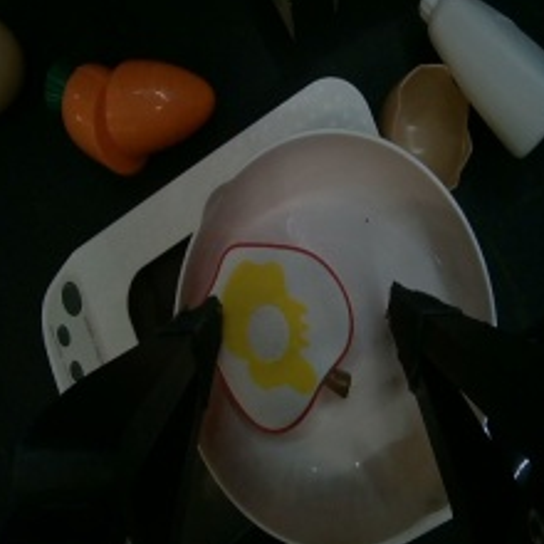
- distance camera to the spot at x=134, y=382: 90 millimetres
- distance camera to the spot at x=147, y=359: 100 millimetres
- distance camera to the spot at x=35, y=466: 73 millimetres
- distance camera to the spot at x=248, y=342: 158 millimetres
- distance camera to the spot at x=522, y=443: 75 millimetres
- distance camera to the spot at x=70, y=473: 72 millimetres
